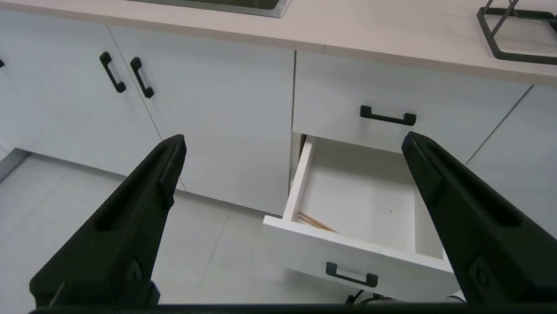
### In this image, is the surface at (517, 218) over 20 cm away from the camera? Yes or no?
no

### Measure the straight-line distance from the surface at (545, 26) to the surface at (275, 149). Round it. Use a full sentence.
The distance from the surface at (545, 26) to the surface at (275, 149) is 56 cm.

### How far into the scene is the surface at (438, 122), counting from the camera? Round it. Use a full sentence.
The distance between the lens and the surface at (438, 122) is 55 cm.

